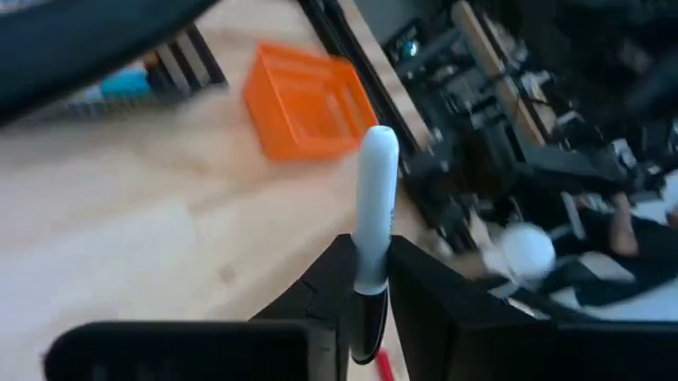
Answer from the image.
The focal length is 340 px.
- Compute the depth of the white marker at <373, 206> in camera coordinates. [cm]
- Roughly 9.4 centimeters from the viewpoint.
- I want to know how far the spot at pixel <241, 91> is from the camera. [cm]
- Roughly 36.1 centimeters.
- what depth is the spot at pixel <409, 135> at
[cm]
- I'd say 56.1 centimeters.
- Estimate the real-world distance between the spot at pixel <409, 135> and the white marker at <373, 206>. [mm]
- ~488 millimeters
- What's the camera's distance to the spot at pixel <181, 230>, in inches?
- The camera is 10.2 inches from the spot at pixel <181, 230>.
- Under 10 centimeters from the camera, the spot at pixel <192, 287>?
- Nope.
